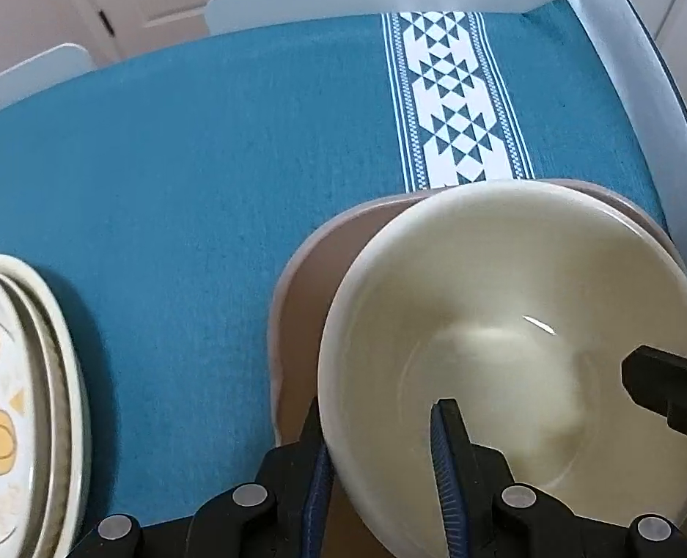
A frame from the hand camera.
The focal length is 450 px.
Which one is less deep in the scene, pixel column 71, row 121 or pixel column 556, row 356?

pixel column 556, row 356

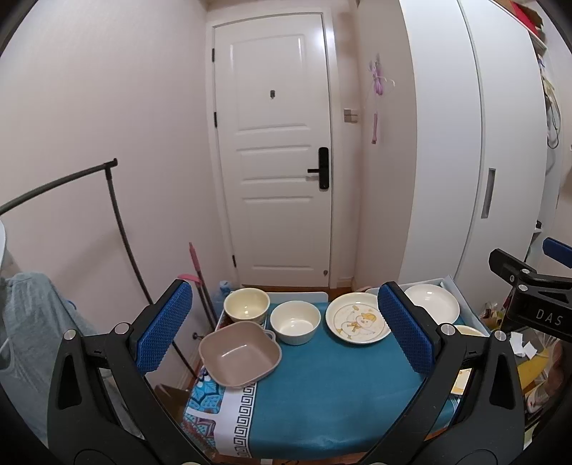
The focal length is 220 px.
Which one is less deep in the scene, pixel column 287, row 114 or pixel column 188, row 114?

pixel column 188, row 114

